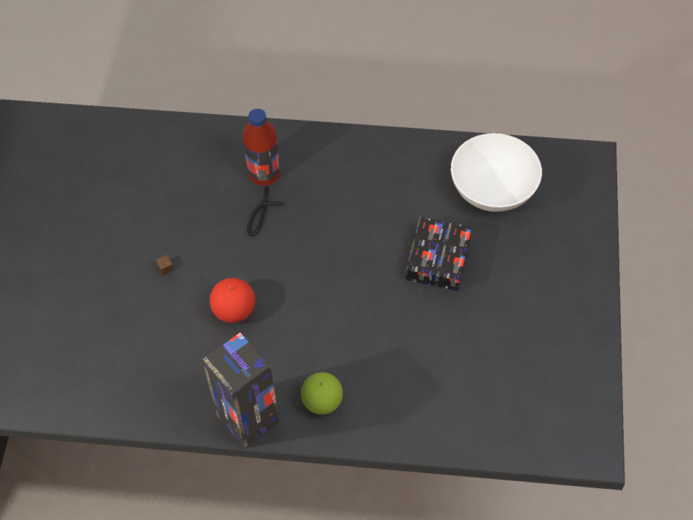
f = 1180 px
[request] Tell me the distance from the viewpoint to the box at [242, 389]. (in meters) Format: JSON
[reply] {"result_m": 1.73}
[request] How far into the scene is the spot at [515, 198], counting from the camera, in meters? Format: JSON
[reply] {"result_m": 2.12}
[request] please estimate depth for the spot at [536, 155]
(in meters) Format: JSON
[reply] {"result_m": 2.11}
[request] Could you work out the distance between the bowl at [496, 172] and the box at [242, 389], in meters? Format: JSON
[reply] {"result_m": 0.70}
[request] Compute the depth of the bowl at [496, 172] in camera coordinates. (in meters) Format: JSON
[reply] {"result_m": 2.16}
